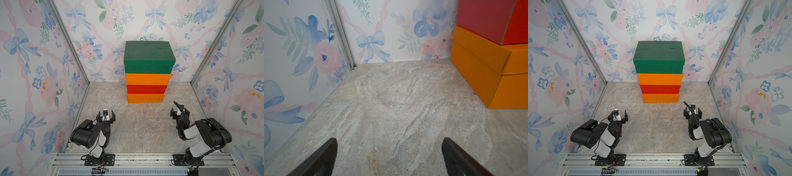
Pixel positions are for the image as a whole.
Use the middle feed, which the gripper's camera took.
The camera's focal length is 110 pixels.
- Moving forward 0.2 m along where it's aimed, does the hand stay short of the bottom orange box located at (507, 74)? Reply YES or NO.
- NO.
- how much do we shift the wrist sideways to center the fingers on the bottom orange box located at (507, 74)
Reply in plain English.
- For the bottom orange box located at (507, 74): 0.201 m to the right.
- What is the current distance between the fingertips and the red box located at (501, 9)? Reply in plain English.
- About 0.257 m straight-line.
